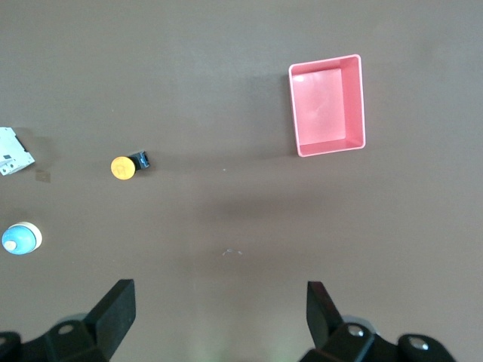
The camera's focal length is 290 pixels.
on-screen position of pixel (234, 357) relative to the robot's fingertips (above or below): below
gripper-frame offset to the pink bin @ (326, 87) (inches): 6.3 right, 7.3 up, 14.7 forward
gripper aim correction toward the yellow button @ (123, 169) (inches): 7.2 left, 1.7 up
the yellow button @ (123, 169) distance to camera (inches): 18.9
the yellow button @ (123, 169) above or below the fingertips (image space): above
